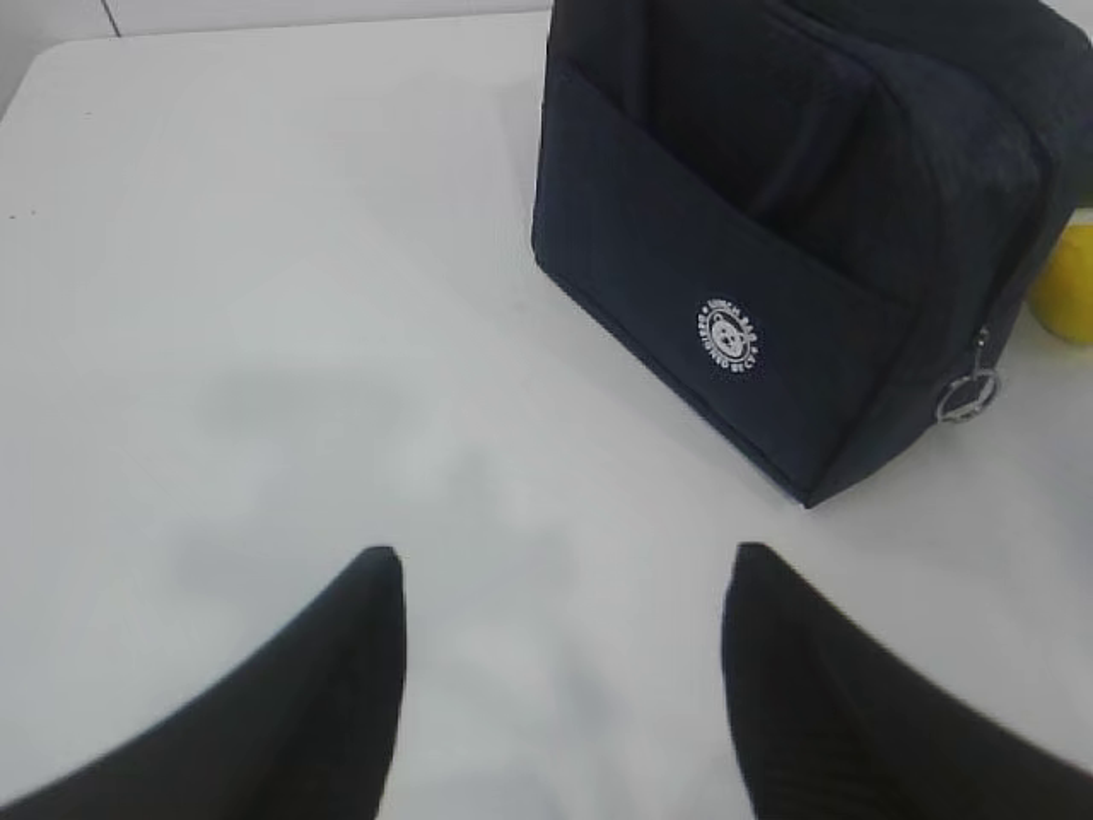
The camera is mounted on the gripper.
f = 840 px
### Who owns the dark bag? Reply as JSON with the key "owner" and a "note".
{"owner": null, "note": "The photo doesn't show who owns the bag, so I can't tell."}

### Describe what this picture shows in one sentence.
A dark navy lunch bag with a round white logo sits on a white surface, with a yellow object partly visible behind it and two dark gripper fingers at the bottom of the view.

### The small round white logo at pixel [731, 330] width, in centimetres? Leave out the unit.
3.4

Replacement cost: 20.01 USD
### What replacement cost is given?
The replacement cost given is 20.01 USD.

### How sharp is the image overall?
Somewhat soft and slightly blurry

